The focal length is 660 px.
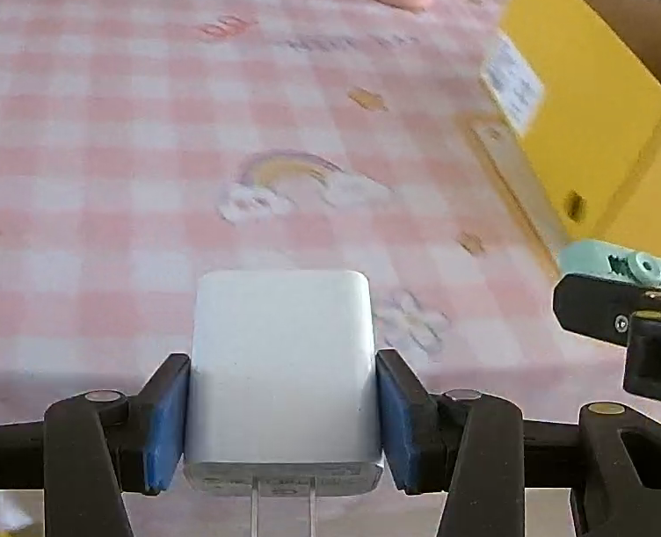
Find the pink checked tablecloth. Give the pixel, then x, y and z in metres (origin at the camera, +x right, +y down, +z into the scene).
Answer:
[128, 130], at (-0.117, -0.080, 0.365)

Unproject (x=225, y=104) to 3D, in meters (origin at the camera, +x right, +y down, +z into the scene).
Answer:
(-0.067, -0.105, 0.408)

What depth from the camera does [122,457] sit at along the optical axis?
3.76 inches

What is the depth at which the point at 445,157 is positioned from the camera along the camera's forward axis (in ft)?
1.40

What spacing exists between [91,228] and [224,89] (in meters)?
0.15

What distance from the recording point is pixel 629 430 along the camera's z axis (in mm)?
88

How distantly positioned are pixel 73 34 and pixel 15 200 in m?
0.18

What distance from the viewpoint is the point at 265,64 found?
0.45 metres

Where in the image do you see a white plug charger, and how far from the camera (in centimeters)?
[284, 376], 13.2 centimeters

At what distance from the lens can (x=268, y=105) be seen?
0.42 meters

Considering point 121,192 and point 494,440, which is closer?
point 494,440

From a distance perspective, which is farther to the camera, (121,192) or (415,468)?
(121,192)

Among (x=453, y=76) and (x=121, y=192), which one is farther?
(x=453, y=76)

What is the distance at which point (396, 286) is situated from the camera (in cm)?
33.5

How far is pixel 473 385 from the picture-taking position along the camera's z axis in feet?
1.03

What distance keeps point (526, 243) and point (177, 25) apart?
0.30 metres

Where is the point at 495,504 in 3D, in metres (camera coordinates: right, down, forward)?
(0.020, 0.028, 0.074)

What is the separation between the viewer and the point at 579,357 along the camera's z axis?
333 mm
